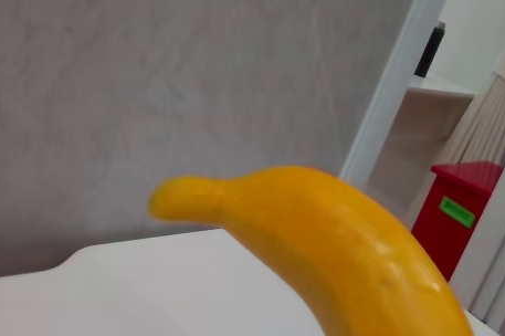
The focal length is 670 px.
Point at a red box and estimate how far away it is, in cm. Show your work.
Pixel: (463, 187)
Edges: (426, 199), (475, 223)
Apparent span = √((475 − 426)² + (223 − 199)²) = 55 px
Real span ≈ 12.1 cm
Distance from the camera = focal length × real span / apparent span = 670 × 12.1 / 55 = 147.4 cm
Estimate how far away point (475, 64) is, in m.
1.905
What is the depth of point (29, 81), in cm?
47.9
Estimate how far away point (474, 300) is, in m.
1.411
